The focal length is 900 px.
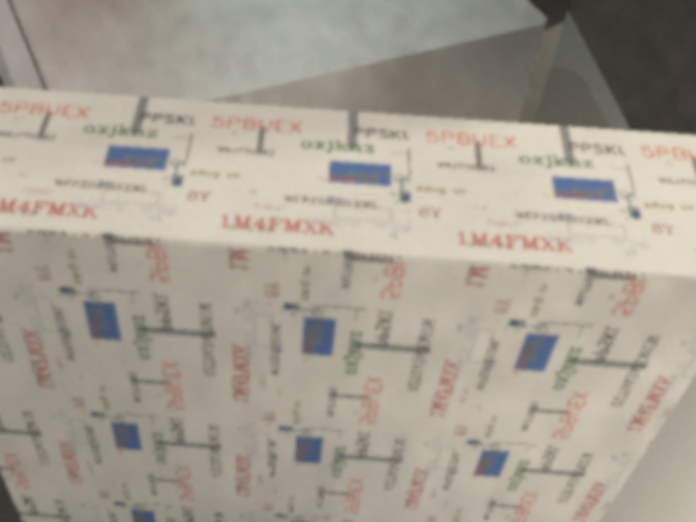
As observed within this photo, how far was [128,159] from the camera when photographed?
0.238 m

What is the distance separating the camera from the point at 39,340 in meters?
0.250

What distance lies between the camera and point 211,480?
0.305 meters

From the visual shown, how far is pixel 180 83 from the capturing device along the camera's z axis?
368 mm

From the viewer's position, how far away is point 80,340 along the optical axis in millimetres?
249

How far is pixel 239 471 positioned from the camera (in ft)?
0.982

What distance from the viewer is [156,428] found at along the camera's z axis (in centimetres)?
28.2

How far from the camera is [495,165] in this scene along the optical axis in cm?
24.8

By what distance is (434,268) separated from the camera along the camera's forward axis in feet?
0.734
